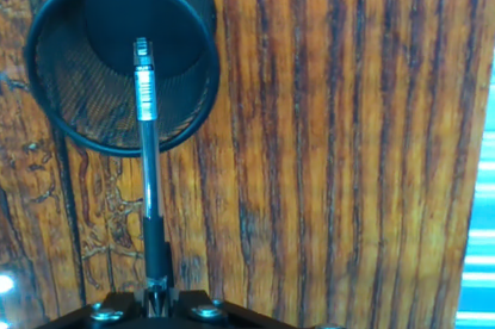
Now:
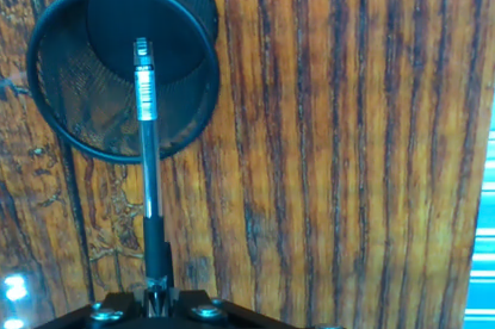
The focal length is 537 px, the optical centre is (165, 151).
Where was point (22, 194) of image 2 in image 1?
[15, 190]
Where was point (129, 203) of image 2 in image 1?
[123, 200]
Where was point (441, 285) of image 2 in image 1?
[434, 288]
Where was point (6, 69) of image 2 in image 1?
[1, 63]
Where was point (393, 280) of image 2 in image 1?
[385, 282]
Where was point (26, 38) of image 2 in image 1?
[23, 32]
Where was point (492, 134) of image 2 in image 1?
[485, 134]
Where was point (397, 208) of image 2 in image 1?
[391, 208]
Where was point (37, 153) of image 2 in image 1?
[31, 148]
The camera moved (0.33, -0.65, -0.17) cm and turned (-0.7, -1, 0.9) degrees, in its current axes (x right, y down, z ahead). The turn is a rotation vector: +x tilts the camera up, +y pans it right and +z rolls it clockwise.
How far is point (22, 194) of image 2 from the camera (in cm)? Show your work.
In image 1: (15, 190)
Lens distortion: small
Corrected for the turn = (15, 190) rotated by (0.7, 1, -0.9) degrees = (26, 186)
Parallax in y = 186 - 194 = -8 px, too small to triangulate
Depth ~ 41.0 cm
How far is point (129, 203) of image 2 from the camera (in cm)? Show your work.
In image 1: (123, 200)
Lens distortion: small
Corrected for the turn = (123, 200) rotated by (0.7, 1, -0.9) degrees = (133, 194)
Parallax in y = 194 - 203 = -9 px, too small to triangulate
Depth ~ 40.2 cm
